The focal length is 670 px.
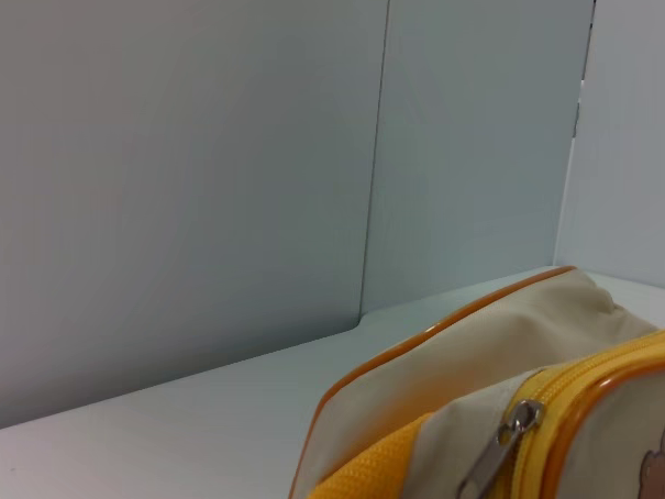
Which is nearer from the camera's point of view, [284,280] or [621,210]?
[284,280]

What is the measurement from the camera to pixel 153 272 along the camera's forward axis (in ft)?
1.49

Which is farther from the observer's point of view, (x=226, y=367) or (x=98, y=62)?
(x=226, y=367)

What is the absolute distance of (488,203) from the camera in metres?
0.78

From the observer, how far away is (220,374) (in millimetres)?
489

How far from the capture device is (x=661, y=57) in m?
0.83

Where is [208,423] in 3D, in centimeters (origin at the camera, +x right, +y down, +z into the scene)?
(-7.7, 10.8, 41.4)

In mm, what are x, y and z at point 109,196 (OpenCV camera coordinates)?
(-140, -33, 421)

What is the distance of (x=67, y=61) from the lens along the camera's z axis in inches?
15.18

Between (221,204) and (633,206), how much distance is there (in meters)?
0.60

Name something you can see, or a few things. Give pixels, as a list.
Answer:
- zipper (597, 380)

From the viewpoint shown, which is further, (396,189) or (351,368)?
(396,189)

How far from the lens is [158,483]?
1.142ft

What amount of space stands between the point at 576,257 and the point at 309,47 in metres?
0.56

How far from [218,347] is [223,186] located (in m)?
0.12

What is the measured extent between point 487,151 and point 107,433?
1.698 ft

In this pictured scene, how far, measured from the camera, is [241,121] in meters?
0.48

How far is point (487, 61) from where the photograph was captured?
28.14 inches
